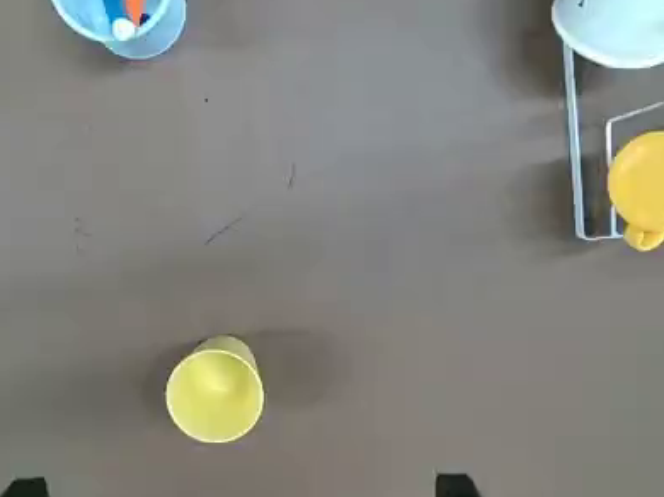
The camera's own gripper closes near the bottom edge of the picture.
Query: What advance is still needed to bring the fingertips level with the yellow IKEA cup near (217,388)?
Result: about 41 centimeters
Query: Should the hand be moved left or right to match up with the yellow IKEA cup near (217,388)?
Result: left
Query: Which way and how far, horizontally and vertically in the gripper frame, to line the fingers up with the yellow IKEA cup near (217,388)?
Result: left by 5 centimeters, down by 12 centimeters
